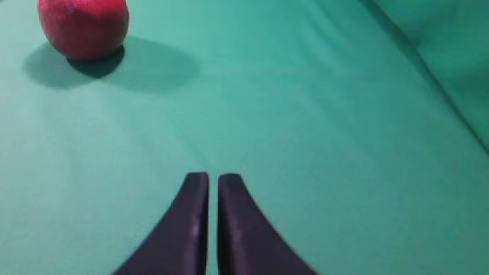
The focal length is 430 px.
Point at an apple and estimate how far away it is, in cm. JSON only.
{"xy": [82, 15], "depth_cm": 34.6}
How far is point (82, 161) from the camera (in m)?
0.30
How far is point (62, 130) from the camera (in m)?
0.33
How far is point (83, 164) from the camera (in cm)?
30.3
